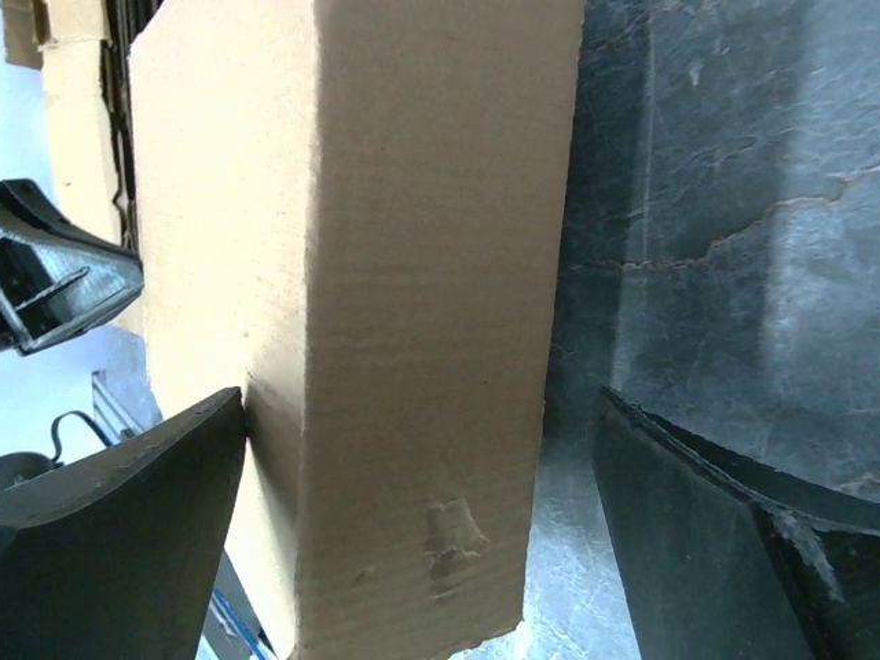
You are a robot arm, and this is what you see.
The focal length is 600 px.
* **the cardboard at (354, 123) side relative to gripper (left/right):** Left.
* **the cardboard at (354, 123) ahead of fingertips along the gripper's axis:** 1.2cm.
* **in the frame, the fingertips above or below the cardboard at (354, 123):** Below.
